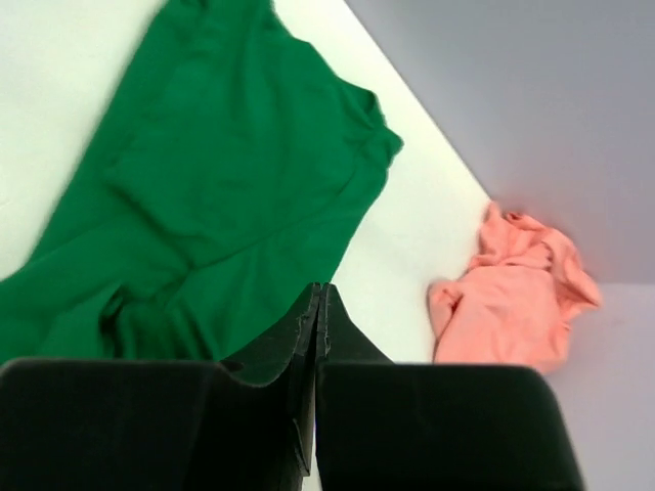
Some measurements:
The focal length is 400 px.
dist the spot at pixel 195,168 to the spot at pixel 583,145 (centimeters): 38
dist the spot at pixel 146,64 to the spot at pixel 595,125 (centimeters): 39
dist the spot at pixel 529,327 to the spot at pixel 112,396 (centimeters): 58
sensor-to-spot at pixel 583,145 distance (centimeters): 41
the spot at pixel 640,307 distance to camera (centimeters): 57
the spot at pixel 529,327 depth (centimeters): 53
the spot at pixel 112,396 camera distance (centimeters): 3
